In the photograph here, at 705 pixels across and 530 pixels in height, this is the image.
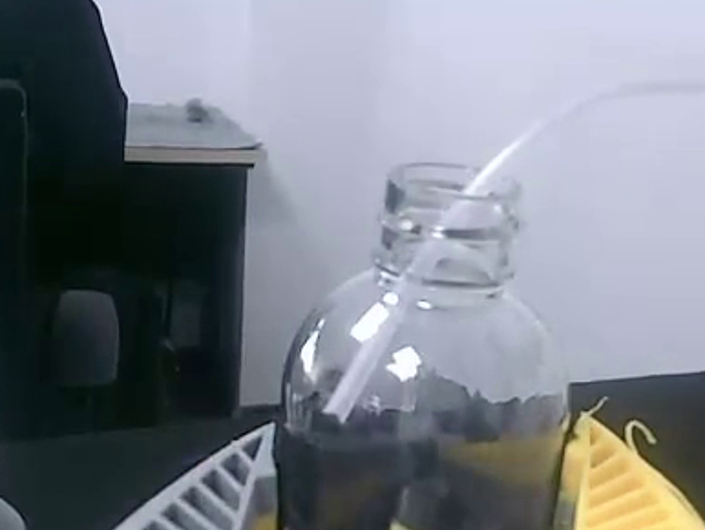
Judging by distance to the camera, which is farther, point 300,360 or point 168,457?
point 168,457

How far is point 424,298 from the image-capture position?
115 millimetres

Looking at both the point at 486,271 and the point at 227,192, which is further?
the point at 227,192

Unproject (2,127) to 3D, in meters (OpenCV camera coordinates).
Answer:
(-0.270, -0.106, 0.666)

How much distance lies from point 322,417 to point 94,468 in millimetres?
397

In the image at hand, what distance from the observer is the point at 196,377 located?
196.9 cm

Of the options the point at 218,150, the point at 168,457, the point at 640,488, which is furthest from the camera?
the point at 218,150

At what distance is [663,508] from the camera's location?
0.102m

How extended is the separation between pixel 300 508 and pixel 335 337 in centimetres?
2.6

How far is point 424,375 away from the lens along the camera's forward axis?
0.113m

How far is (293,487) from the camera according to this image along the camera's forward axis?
12.1 centimetres

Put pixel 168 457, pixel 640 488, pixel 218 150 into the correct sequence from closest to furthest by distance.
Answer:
pixel 640 488 < pixel 168 457 < pixel 218 150

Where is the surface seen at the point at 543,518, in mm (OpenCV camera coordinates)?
(28, 37, 118)

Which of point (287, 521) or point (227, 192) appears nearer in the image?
point (287, 521)

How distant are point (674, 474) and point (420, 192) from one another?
1.552 feet

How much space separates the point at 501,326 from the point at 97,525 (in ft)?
1.184

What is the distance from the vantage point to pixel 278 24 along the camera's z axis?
6.009 ft

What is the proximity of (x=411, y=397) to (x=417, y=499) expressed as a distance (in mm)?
15

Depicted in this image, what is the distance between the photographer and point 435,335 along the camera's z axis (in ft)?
0.374

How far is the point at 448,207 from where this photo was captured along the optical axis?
0.366 ft

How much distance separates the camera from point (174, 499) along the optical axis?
0.109 m

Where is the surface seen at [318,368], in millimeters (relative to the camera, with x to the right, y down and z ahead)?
(-5, 15, 119)
